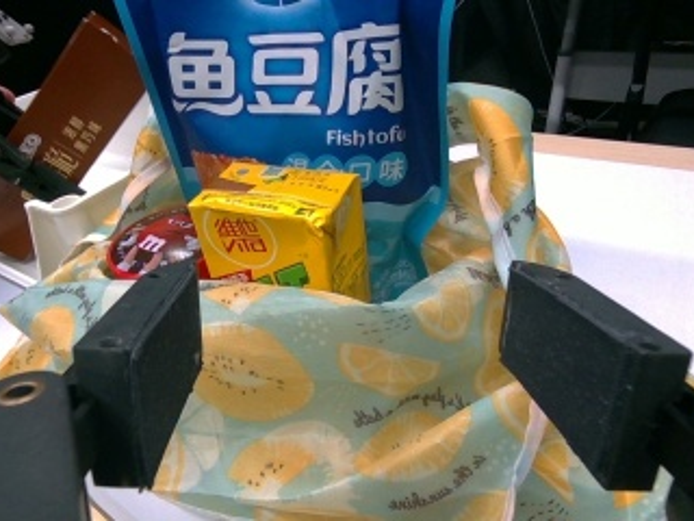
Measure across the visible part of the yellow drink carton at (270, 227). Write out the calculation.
Real span ≈ 7.4 cm
Opposite edges: (192, 219), (365, 237)
Span in the image = √((365 − 192)² + (237 − 219)²) = 174 px
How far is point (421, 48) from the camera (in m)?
0.184
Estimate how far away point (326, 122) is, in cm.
20.9
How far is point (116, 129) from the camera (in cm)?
33.9
